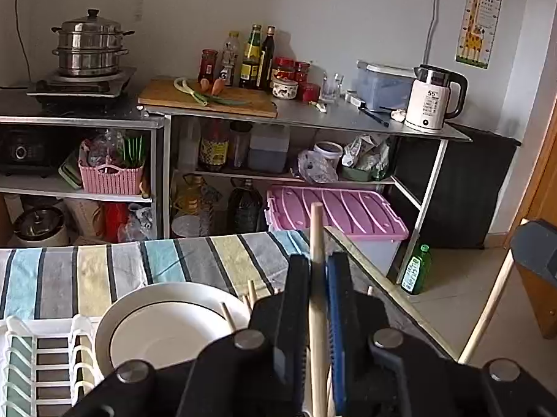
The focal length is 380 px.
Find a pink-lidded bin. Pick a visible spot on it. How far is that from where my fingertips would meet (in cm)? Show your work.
Where the fingertips would meet: pixel (314, 265), depth ≈ 13.1 cm
Pink-lidded bin: pixel (339, 214), depth ≈ 149.4 cm
Forward = object depth − fingertip depth = 149.4 − 13.1 = 136.3 cm
Right of the fingertips ≈ 9.4 cm
Down from the fingertips ≈ 15.4 cm
Total distance = √(forward² + right² + down²) = √(136.3² + 9.4² + 15.4²) = 137.5 cm
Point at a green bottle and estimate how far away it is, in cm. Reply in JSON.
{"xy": [415, 269], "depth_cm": 154.2}
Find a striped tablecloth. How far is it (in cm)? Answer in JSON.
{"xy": [14, 272], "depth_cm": 36.6}
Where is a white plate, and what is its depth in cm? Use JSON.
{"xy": [168, 327], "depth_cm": 30.9}
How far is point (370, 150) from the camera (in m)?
1.66
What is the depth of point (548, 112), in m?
1.78
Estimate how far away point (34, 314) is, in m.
0.33
